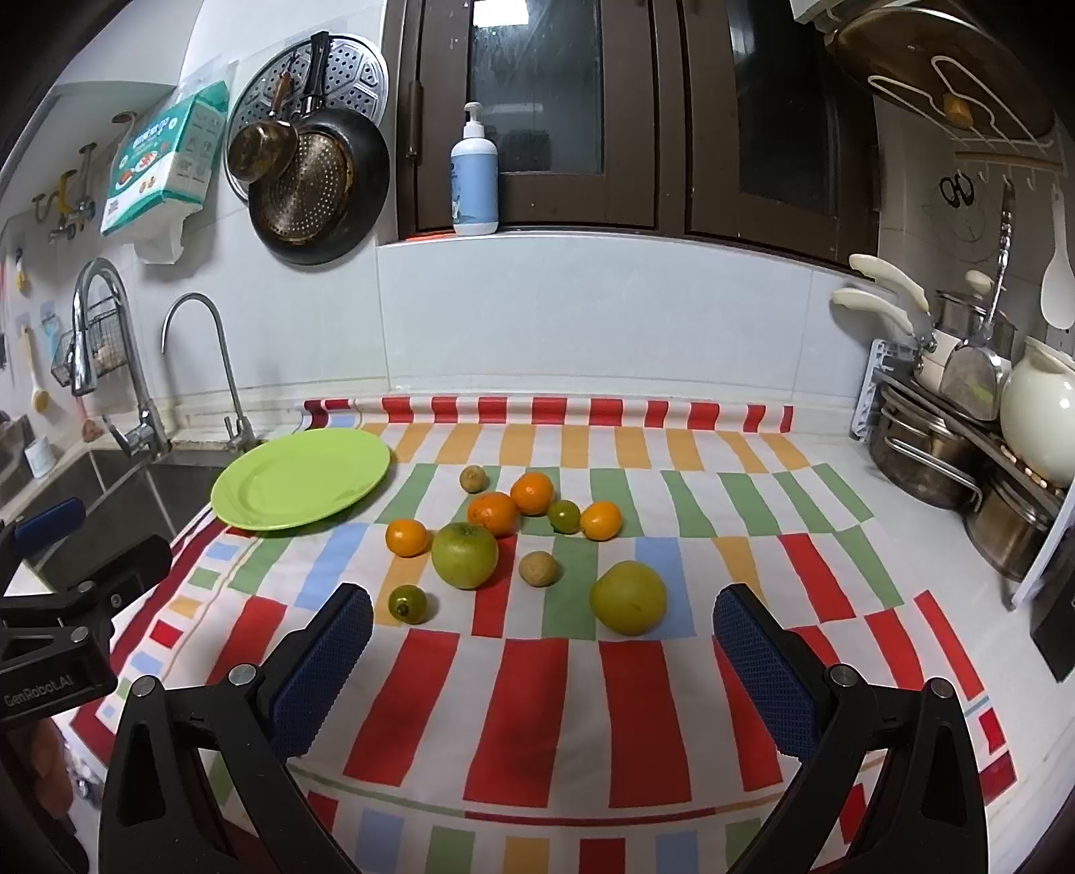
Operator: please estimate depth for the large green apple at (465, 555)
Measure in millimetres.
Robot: It's 279 mm away.
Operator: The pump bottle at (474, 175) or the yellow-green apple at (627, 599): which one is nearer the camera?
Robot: The yellow-green apple is the nearer one.
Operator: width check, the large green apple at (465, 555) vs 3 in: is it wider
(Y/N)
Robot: N.
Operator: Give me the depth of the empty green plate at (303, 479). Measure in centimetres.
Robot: Its depth is about 41.7 cm.
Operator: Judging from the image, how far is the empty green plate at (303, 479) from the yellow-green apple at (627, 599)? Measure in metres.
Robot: Roughly 0.375 m.
